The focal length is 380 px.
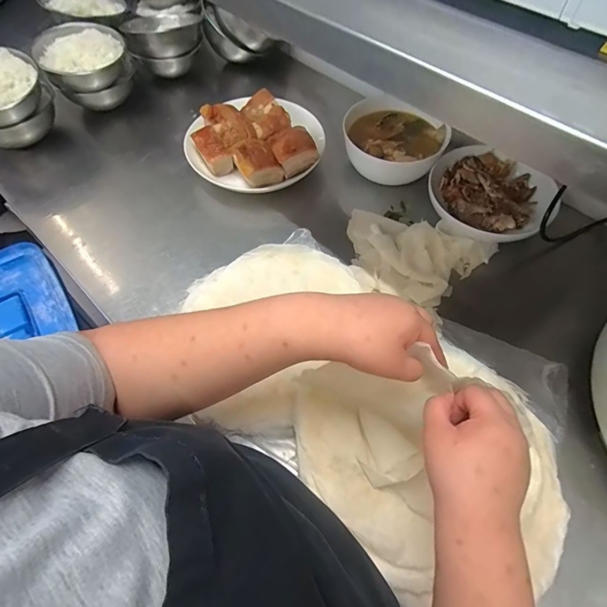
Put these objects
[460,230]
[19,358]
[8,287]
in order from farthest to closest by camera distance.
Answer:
[8,287] > [460,230] > [19,358]

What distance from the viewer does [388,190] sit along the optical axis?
27.51 inches

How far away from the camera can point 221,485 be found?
21.2cm

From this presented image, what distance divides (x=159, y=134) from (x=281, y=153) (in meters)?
0.311

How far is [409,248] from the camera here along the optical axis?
23.27 inches

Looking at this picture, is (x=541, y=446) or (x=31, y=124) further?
(x=31, y=124)

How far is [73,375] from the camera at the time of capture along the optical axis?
28.0 cm

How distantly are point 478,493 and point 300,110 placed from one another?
0.689 metres

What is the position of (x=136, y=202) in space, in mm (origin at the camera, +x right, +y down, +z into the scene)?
(-311, -189, 701)

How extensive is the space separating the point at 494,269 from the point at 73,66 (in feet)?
2.766

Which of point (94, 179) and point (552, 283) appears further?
point (94, 179)

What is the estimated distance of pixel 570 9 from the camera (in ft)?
0.866

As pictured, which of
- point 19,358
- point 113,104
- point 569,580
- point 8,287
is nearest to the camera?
point 19,358

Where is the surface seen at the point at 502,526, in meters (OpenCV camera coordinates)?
(0.141, 0.159, 0.267)

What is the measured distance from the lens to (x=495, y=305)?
0.683m

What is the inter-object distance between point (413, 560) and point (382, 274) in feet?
1.180

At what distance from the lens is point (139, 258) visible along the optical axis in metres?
0.635

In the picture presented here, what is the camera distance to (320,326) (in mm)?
310

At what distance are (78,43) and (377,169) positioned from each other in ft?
1.998

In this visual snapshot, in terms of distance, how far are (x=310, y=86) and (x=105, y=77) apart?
45.1cm

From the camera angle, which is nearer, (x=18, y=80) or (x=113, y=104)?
(x=18, y=80)

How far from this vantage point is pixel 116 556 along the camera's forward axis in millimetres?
168

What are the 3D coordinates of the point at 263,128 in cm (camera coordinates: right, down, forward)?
(-7.5, -32.4, 69.8)
